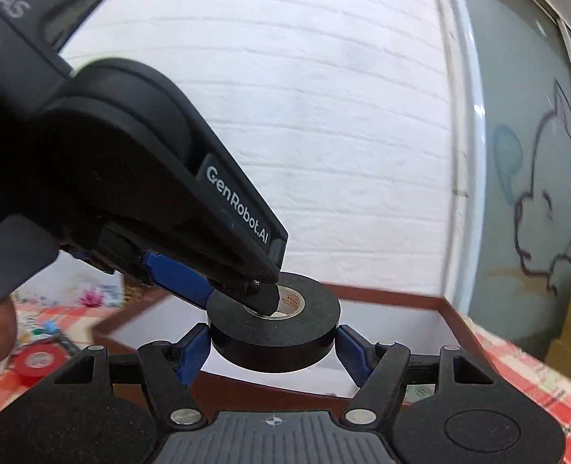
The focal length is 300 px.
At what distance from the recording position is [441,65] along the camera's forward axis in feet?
1.87

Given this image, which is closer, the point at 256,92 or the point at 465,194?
the point at 256,92

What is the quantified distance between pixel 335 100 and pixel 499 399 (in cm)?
55.6

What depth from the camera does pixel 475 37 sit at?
0.57m

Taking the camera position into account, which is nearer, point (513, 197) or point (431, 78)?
point (431, 78)

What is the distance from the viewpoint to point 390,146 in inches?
21.92

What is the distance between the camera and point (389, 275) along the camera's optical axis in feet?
1.92

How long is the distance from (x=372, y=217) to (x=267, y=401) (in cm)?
47.6

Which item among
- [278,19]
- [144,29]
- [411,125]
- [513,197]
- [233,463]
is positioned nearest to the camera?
[233,463]

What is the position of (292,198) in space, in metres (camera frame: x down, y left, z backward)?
(-0.059, -0.012, -0.522)

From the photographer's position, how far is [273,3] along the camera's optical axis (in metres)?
0.47

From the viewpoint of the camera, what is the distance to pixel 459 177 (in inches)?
23.19

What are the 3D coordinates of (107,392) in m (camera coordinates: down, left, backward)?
(0.038, 0.043, -0.055)

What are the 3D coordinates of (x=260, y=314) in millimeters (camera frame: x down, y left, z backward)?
(34, 10, -120)

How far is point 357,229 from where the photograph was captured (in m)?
0.56

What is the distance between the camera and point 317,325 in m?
0.12

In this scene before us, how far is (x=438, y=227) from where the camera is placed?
1.978 ft

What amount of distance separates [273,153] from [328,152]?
10.1cm

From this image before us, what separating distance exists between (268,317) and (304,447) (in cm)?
7.6

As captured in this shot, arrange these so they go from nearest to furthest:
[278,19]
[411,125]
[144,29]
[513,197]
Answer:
1. [144,29]
2. [278,19]
3. [411,125]
4. [513,197]

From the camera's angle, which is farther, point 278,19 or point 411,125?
point 411,125

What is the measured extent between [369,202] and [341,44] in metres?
0.33

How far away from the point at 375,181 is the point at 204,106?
34.4 cm
